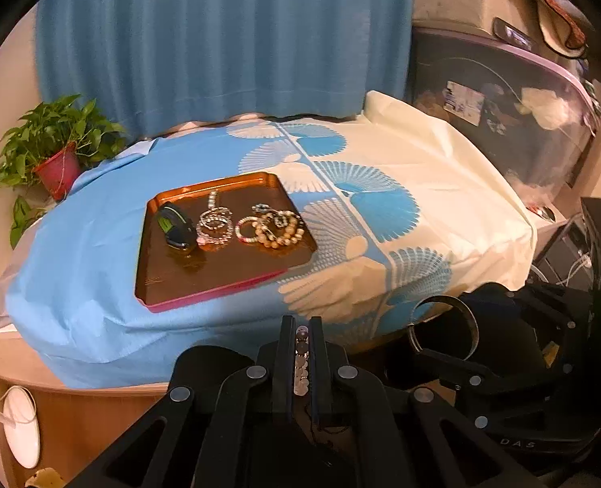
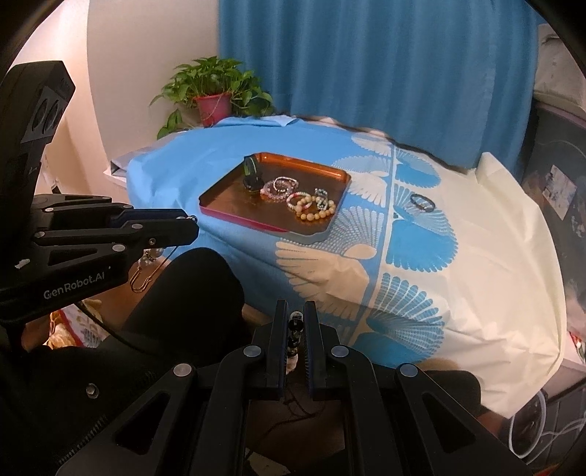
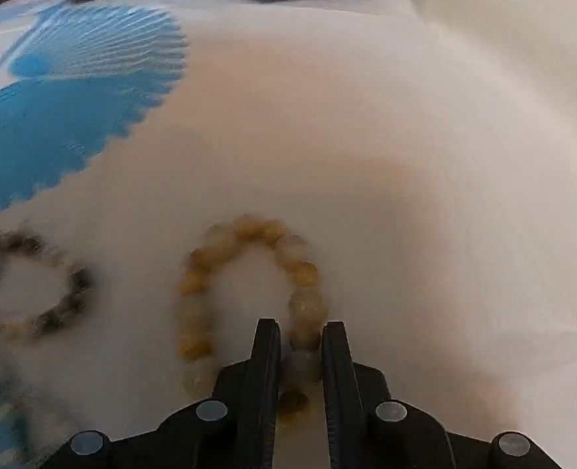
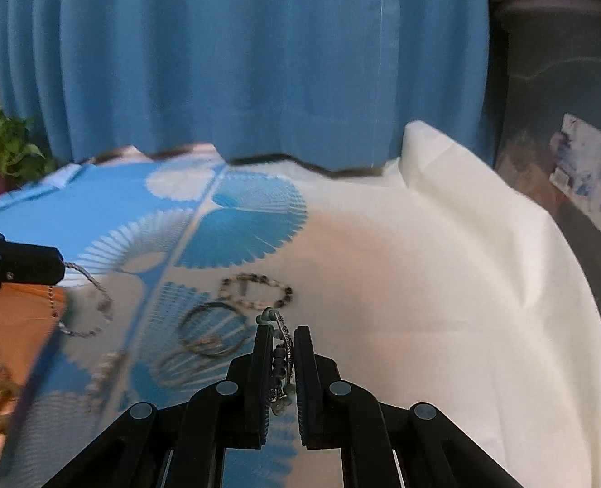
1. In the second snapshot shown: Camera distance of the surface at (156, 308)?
The surface at (156, 308) sits about 25.4 centimeters away.
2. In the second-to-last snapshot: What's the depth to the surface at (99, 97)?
About 20.4 centimeters.
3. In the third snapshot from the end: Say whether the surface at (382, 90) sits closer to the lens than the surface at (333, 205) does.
no
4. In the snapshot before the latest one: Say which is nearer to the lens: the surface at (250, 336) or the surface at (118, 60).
The surface at (250, 336), it seems.
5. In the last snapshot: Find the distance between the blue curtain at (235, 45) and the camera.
It's about 35.9 centimeters away.
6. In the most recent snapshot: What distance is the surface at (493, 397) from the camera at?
Looks like 18.1 centimeters.
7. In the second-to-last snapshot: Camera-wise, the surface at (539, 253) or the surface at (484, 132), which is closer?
Closer: the surface at (539, 253)
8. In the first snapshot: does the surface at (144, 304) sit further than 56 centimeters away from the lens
no
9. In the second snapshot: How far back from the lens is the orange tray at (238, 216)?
The orange tray at (238, 216) sits about 38.2 centimeters away.
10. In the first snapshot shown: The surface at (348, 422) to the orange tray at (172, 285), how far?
Around 29.1 centimeters, point to point.
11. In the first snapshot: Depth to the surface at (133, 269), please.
29.7 centimeters or so.
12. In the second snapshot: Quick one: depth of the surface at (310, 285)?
The camera is 33.8 centimeters from the surface at (310, 285).
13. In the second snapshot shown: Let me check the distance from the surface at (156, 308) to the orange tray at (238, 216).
It's about 20.5 centimeters.
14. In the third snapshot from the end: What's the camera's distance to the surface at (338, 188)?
Approximately 45.2 centimeters.
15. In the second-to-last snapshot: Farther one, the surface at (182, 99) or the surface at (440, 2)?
The surface at (440, 2), I'd say.
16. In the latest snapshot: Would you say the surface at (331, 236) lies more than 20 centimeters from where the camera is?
yes
